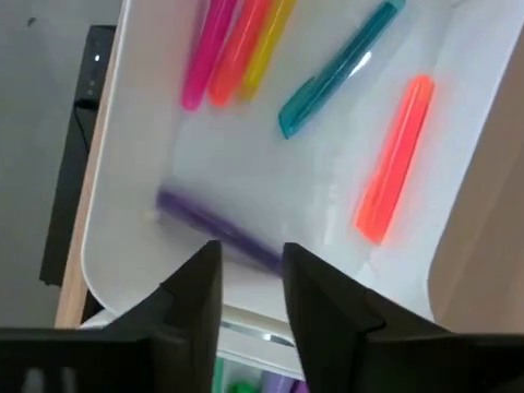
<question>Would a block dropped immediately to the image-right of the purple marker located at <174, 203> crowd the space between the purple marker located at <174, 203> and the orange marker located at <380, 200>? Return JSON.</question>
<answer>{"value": "yes"}</answer>
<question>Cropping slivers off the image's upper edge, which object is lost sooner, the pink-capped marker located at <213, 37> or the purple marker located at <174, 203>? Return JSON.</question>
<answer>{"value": "the pink-capped marker"}</answer>
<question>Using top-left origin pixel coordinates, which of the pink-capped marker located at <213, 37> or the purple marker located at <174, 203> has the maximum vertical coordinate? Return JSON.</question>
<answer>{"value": "the purple marker"}</answer>
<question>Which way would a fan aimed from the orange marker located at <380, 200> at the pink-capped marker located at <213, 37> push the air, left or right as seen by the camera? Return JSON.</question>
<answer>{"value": "left"}</answer>
